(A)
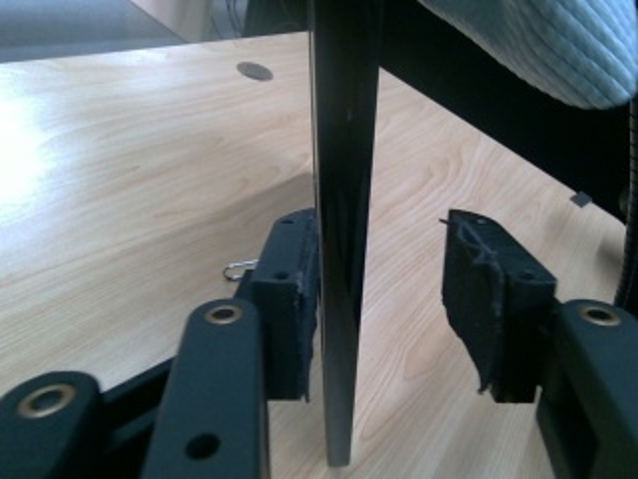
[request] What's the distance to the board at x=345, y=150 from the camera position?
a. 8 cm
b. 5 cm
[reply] a. 8 cm
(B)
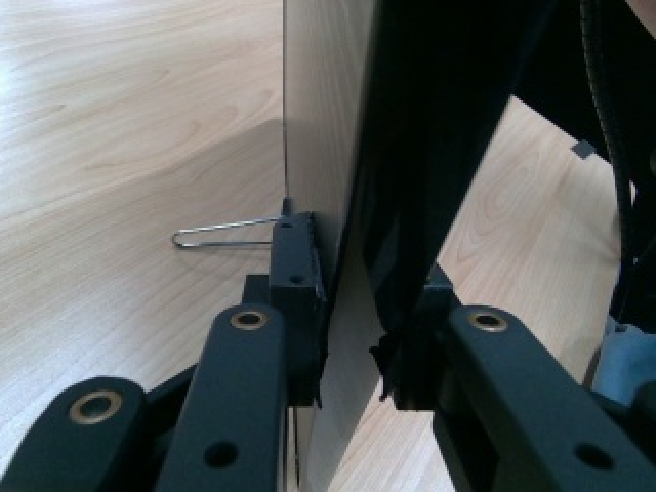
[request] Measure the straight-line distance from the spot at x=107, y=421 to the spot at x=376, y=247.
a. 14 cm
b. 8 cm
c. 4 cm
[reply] c. 4 cm
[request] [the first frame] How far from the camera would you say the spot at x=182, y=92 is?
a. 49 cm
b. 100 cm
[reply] a. 49 cm
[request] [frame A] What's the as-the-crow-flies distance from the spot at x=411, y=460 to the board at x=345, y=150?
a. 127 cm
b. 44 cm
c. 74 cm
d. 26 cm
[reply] d. 26 cm
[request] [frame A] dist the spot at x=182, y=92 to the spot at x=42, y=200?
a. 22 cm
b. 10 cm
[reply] a. 22 cm
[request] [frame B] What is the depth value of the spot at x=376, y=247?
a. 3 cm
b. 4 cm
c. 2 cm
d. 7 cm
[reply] d. 7 cm
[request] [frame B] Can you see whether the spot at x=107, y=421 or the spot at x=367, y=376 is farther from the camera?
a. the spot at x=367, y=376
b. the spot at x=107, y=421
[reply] a. the spot at x=367, y=376
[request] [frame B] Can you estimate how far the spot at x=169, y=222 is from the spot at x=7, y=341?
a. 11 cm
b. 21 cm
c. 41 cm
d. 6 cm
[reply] a. 11 cm
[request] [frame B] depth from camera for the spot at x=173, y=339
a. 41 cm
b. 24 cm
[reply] b. 24 cm
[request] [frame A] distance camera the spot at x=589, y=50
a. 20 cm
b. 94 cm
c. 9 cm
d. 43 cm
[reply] c. 9 cm
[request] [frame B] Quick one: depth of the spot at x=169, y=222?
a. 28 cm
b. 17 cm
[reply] a. 28 cm
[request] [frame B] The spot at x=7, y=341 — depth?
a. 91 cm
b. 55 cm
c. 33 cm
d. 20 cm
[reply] d. 20 cm
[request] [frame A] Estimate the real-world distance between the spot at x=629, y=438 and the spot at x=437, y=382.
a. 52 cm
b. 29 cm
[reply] b. 29 cm
